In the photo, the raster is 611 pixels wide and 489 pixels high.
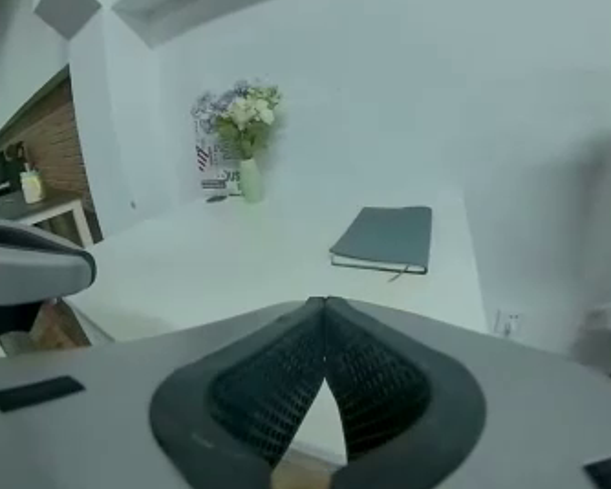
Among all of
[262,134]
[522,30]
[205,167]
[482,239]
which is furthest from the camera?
[205,167]

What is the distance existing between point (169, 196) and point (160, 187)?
5.4cm

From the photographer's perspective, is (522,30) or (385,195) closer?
(522,30)

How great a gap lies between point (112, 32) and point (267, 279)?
1042 mm

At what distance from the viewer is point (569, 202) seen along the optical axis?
50.2cm

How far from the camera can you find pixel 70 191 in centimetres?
145.2

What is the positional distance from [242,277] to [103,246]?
1.419 feet

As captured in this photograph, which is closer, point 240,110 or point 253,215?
point 240,110

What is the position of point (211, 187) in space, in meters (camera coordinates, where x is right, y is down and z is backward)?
(-0.316, -0.178, -0.888)

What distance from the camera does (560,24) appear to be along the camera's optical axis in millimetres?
324

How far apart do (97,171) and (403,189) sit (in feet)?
3.942

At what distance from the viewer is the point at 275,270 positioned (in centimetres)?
47.5

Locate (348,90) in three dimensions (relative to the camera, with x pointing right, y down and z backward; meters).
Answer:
(0.108, -0.381, -0.612)

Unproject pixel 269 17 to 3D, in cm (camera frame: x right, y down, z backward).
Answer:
(-11.2, -62.0, -59.5)

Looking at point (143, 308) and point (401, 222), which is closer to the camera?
point (143, 308)

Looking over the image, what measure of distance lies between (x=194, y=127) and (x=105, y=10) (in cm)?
58.1

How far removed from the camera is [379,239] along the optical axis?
0.485m

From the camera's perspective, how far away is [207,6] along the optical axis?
653mm

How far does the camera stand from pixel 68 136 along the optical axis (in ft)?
4.899

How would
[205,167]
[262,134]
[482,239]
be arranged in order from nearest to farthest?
[482,239] → [262,134] → [205,167]

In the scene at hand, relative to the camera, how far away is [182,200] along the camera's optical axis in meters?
1.092

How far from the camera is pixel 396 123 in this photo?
1.975 feet

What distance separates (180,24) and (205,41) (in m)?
0.159
